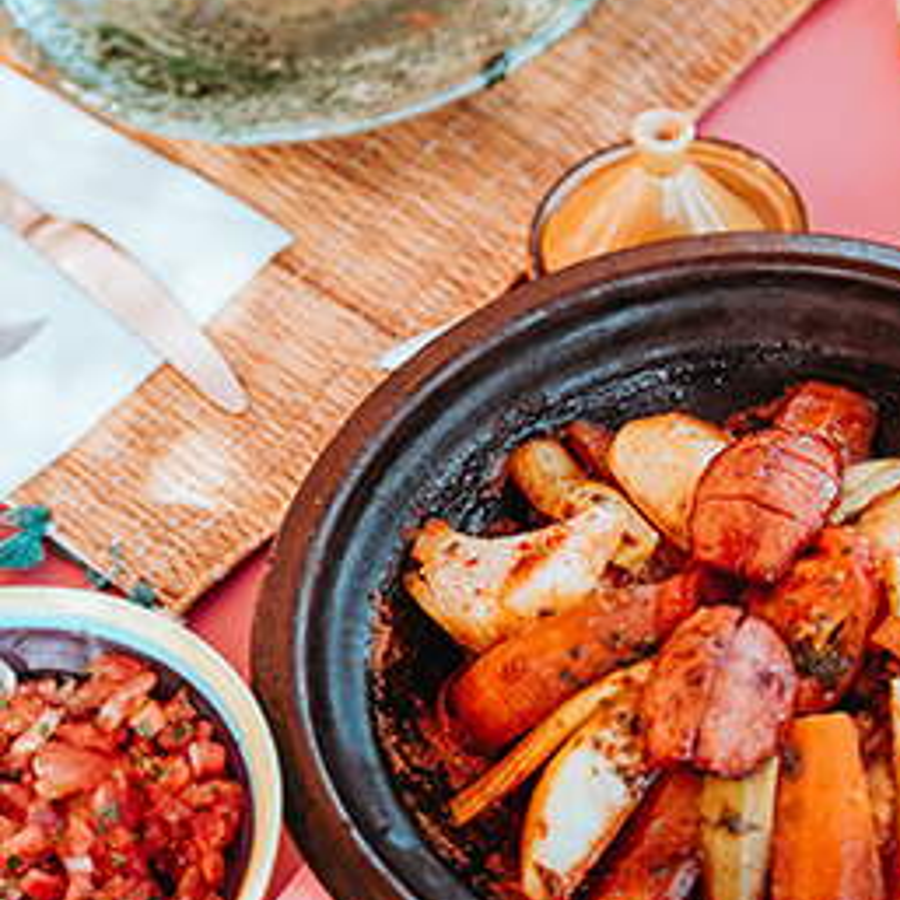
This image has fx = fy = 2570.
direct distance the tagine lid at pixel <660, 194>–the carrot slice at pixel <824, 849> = 243 millimetres.
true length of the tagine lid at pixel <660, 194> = 80 millimetres.
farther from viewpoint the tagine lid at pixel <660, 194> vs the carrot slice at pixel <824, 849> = The tagine lid.
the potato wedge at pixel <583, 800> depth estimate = 674 millimetres.
